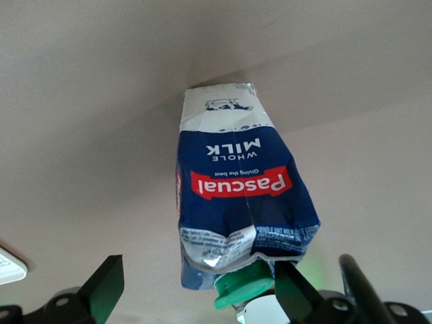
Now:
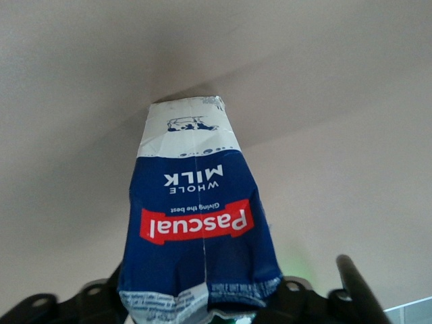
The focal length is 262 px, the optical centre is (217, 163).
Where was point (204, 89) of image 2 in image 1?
[237, 78]
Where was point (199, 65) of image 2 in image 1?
[234, 55]
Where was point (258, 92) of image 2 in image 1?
[288, 85]
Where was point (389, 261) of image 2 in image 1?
[406, 265]
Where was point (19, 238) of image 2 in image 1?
[60, 203]
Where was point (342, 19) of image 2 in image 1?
[379, 17]
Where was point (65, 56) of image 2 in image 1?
[114, 40]
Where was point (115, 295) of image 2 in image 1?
on the gripper
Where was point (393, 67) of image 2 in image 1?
[429, 67]
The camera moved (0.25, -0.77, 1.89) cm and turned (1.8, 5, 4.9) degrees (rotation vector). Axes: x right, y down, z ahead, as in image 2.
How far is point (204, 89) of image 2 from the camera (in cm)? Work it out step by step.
Match in image 1: (237, 78)
Lens distortion: small
With the camera's turn undone = (237, 78) rotated by (-1.8, -5, -4.9) degrees = (207, 87)
Disparity in x = 207 - 204 = 3 px, too small to triangulate
Depth ≈ 25.7 cm
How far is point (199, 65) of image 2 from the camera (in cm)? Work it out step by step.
Match in image 1: (234, 55)
Lens distortion: small
With the camera's turn undone = (234, 55) rotated by (-1.8, -5, -4.9) degrees = (202, 64)
Disparity in x = 202 - 199 = 3 px, too small to triangulate
Depth ≈ 24.2 cm
